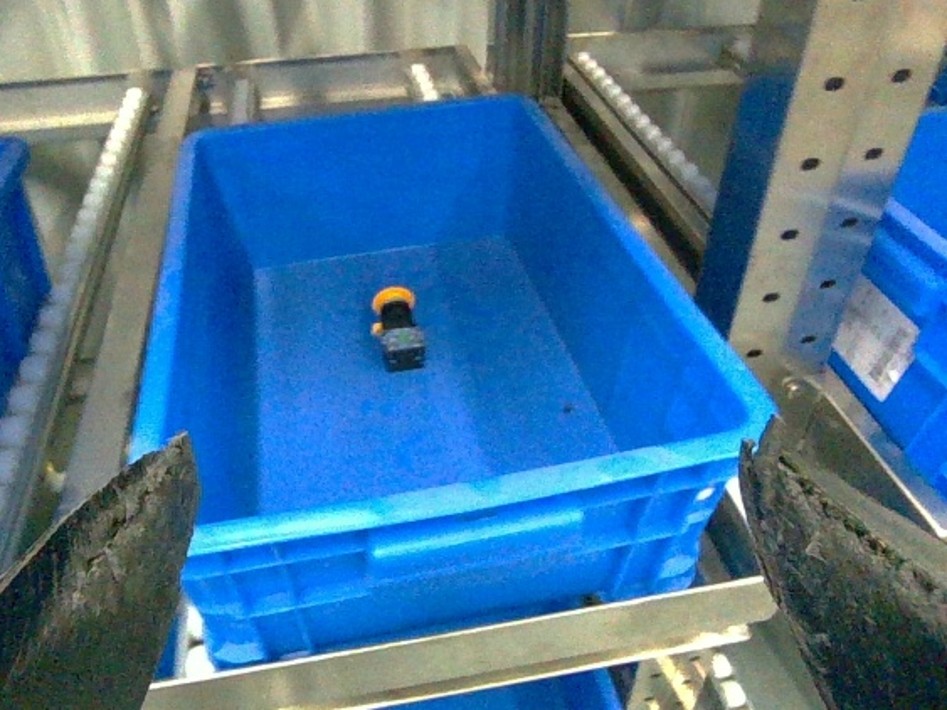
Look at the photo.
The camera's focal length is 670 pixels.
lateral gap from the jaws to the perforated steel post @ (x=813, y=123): 8.4 in right
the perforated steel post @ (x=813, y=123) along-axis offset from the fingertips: 11.6 in
